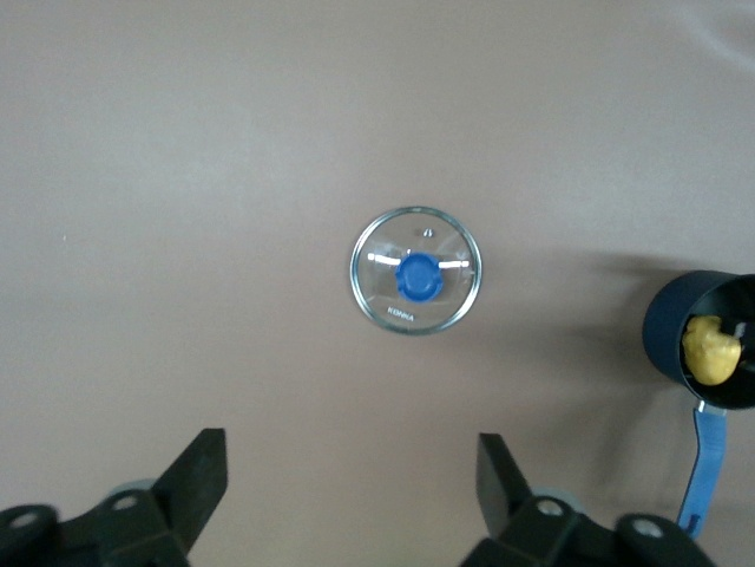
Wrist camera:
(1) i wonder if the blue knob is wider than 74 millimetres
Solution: no
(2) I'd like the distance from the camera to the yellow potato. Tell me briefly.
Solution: Close to 559 millimetres.
